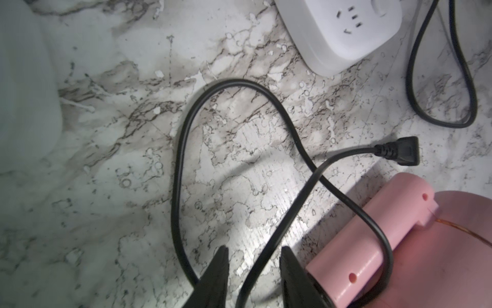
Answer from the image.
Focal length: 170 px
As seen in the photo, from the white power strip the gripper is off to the left.
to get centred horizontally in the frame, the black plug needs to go left.
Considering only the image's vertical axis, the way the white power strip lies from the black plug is up.
